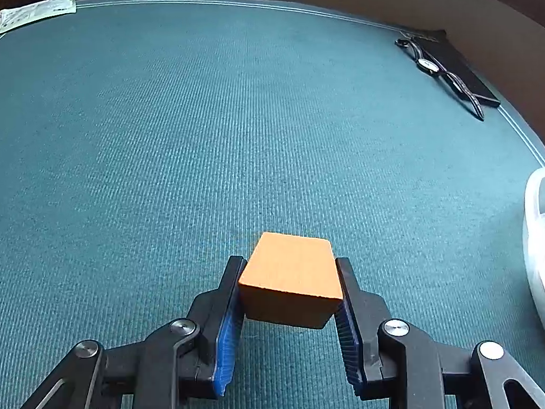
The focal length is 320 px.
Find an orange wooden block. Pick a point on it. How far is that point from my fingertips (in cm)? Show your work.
Where the fingertips would meet: at (285, 265), depth ≈ 13.1 cm
Orange wooden block: at (290, 284), depth ≈ 9.3 cm
Forward = object depth − fingertip depth = 9.3 − 13.1 = -3.8 cm
Right of the fingertips ≈ 0.1 cm
Down from the fingertips ≈ -0.4 cm
Straight-line distance = √(forward² + right² + down²) = √((-3.8)² + 0.1² + (-0.4)²) = 3.8 cm
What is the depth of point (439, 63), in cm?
39.2
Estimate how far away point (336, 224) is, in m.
0.187
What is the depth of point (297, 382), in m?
0.123
